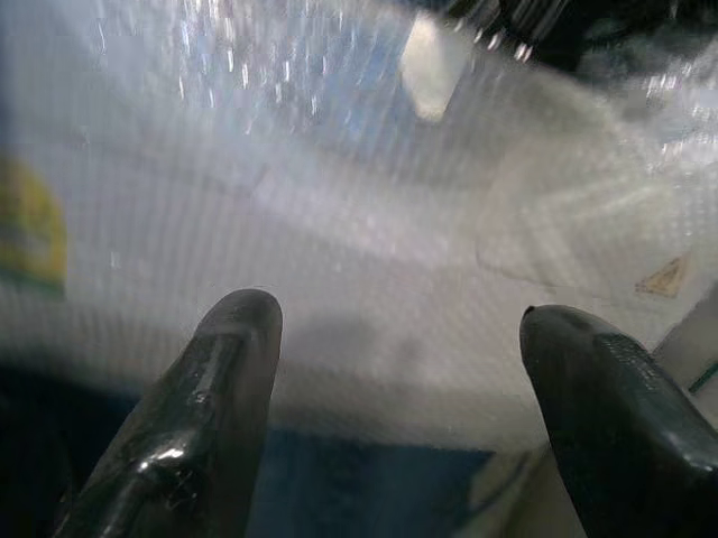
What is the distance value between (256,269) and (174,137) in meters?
0.084

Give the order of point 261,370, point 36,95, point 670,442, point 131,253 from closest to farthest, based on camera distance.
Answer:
point 670,442, point 261,370, point 36,95, point 131,253

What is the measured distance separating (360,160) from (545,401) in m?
0.181

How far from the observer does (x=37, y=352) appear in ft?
0.935

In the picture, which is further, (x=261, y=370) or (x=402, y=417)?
(x=402, y=417)

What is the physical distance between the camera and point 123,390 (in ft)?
1.000

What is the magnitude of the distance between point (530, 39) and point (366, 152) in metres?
0.107

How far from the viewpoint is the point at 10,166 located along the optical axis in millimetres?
226

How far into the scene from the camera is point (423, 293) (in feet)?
0.960

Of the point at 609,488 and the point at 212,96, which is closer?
the point at 609,488

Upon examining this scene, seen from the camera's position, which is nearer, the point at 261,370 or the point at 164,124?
the point at 261,370

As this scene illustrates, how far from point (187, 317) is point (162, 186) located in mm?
84

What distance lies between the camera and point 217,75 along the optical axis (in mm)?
217

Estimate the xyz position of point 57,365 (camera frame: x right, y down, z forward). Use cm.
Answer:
(-19.9, 6.1, 29.1)

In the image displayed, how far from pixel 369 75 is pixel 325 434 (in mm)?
260

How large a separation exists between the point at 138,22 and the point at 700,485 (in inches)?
9.88

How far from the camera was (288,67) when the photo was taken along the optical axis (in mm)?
222

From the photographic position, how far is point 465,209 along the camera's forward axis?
0.272 metres

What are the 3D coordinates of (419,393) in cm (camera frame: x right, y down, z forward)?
(4.2, 9.3, 34.4)

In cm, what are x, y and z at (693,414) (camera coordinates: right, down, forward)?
(4.5, 1.9, 6.1)

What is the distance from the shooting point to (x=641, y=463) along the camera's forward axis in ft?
0.200

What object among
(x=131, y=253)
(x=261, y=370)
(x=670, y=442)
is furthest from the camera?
(x=131, y=253)

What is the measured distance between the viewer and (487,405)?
1.221 ft
